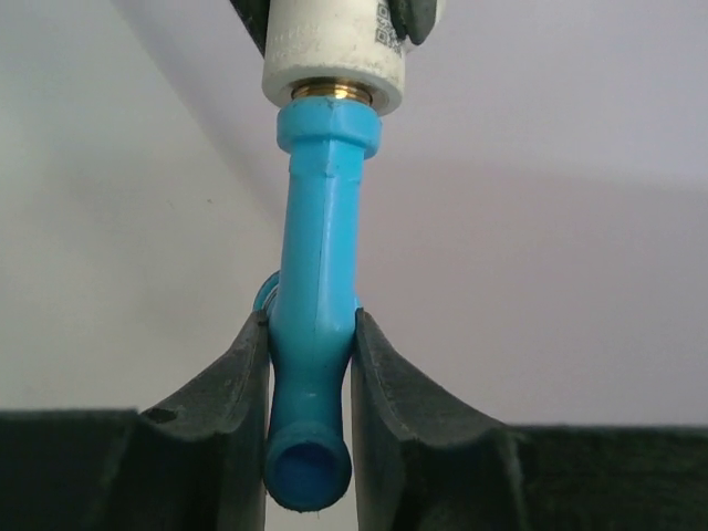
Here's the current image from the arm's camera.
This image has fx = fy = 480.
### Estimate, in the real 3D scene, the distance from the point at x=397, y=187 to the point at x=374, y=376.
0.610 m

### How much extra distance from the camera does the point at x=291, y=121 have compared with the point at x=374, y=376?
0.030 m

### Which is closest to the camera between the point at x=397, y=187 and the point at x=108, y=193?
the point at x=108, y=193

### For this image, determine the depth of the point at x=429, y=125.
0.650 m

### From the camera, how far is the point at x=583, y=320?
0.707 m

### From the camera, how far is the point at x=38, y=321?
0.331 m

